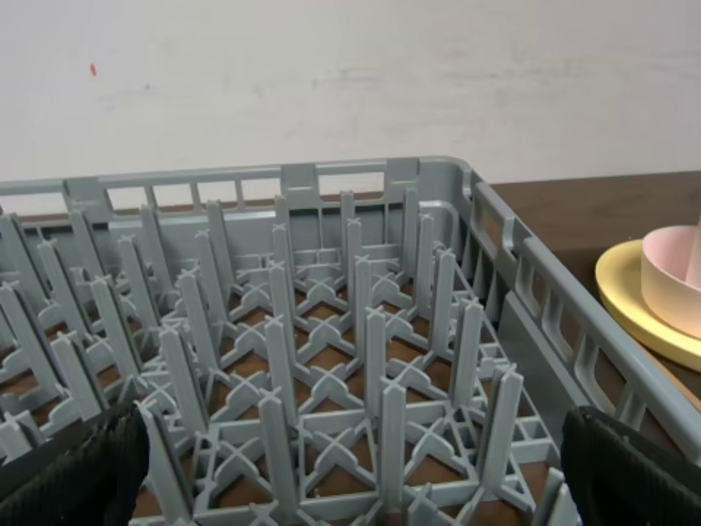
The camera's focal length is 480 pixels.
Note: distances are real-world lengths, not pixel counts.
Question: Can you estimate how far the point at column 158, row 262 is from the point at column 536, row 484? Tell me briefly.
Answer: The distance is about 0.325 m.

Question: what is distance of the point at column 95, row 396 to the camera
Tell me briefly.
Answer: Estimated at 0.258 m.

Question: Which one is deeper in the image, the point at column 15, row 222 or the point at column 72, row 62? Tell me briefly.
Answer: It's the point at column 72, row 62.

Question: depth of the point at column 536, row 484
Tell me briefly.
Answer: Close to 0.258 m.

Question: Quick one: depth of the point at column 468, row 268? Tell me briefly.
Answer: Somewhere near 0.418 m.

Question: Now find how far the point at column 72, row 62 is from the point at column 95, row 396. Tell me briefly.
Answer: 0.406 m

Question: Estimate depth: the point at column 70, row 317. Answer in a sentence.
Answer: The camera is 0.353 m from the point at column 70, row 317.

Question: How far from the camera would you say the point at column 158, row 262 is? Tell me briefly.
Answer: Somewhere near 0.402 m.

